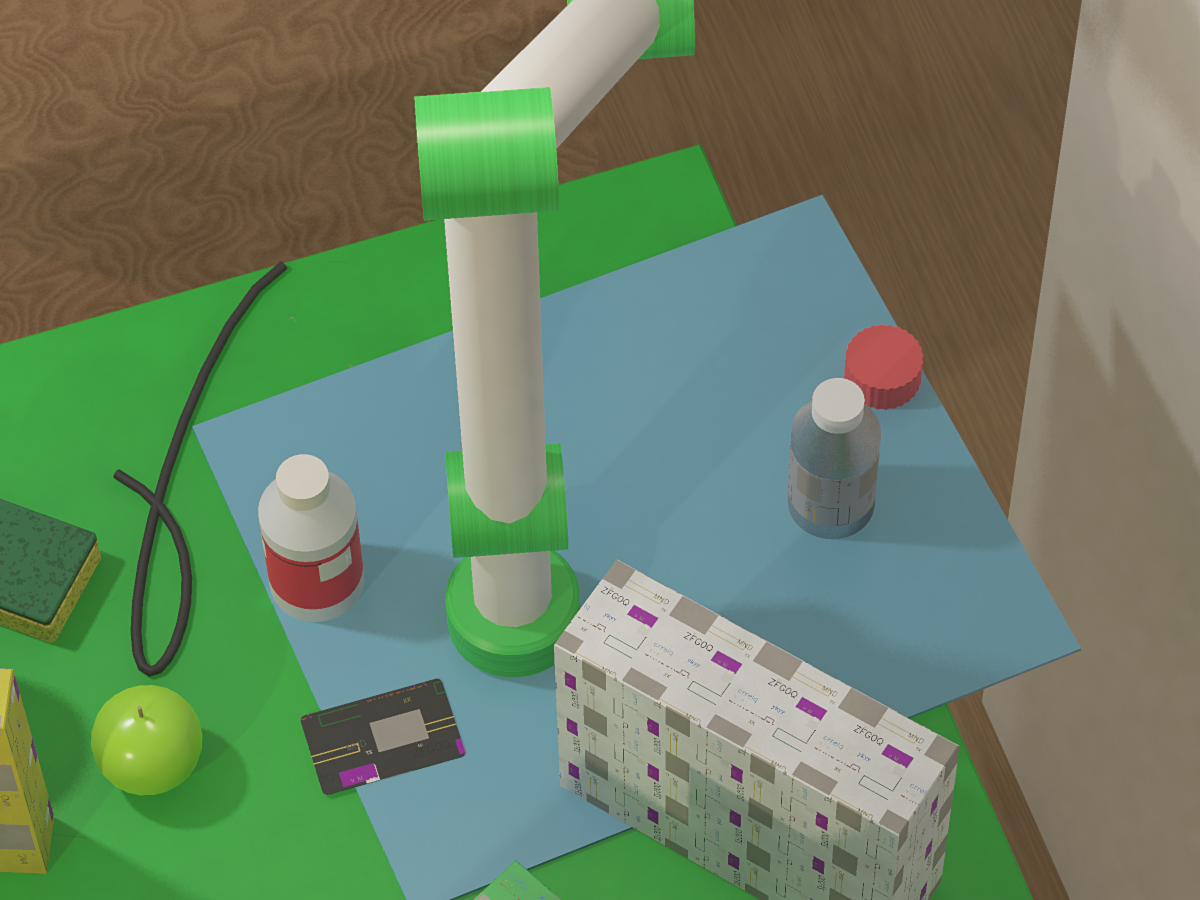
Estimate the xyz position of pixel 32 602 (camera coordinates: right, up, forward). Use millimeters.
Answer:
(-333, -90, 2398)

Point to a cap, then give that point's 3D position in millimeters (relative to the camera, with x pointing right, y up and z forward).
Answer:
[884,365], at (173, 51, 2480)

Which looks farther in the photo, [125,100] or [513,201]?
[125,100]

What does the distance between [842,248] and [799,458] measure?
21.5 centimetres

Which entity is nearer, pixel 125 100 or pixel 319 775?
pixel 319 775

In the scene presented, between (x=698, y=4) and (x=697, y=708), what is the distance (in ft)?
5.69

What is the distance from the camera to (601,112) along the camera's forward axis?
12.369 ft

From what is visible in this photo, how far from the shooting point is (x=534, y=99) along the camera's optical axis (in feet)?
6.36

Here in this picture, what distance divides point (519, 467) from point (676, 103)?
160.0 centimetres

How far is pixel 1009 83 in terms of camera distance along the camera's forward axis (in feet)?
12.41

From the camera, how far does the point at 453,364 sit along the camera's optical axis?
2512 mm

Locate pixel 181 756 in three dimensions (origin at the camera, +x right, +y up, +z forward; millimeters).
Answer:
(-238, -175, 2326)

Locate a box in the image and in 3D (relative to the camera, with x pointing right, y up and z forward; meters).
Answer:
(745, 752), at (0.078, -0.161, 2.180)

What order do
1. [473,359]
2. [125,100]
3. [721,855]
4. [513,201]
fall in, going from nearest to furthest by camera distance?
[513,201] → [473,359] → [721,855] → [125,100]

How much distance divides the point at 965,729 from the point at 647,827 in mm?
1132

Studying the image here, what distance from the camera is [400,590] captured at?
7.966 ft

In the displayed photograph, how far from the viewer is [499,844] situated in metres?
2.34

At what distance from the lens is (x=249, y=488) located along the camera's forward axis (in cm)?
246.7

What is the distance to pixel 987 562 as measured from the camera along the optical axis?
2433mm
